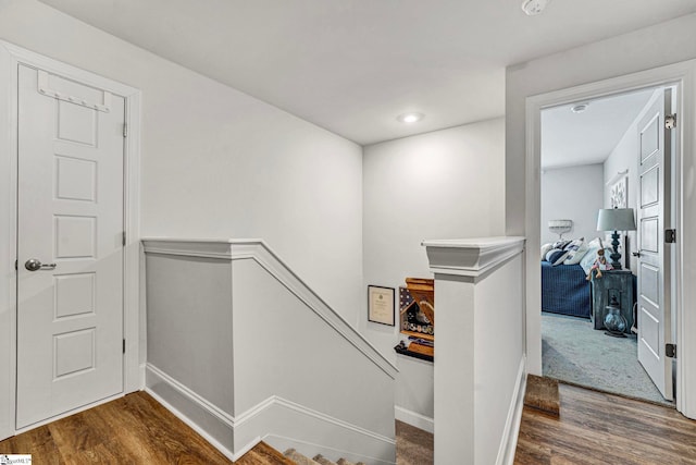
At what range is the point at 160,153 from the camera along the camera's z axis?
2193 mm

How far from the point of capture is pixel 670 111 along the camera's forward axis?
80.7 inches

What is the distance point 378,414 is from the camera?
2.51 metres

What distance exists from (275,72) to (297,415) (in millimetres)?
2350

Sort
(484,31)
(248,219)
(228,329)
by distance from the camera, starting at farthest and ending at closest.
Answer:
(248,219) → (484,31) → (228,329)

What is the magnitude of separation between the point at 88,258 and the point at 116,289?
238mm

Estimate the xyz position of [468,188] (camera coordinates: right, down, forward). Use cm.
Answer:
(133, -48, 357)

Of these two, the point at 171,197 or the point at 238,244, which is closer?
the point at 238,244

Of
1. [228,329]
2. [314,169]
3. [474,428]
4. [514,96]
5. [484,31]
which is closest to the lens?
[474,428]

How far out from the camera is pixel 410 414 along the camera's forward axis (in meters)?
3.33

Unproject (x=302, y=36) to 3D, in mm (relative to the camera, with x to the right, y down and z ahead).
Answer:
(-284, -1231, 2023)

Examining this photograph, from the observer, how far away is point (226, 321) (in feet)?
4.71

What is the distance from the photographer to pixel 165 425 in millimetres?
1674

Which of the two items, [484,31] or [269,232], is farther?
[269,232]

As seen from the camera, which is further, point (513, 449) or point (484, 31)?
point (484, 31)

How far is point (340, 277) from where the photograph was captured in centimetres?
403

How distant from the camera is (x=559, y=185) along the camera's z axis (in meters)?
6.82

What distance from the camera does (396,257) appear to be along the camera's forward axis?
4.09m

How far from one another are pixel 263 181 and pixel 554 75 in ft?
7.96

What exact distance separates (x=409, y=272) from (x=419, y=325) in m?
0.63

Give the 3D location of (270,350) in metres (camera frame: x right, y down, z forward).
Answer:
(-0.38, 0.58, 1.58)

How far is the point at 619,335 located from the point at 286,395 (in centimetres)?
373

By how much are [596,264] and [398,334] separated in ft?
8.32
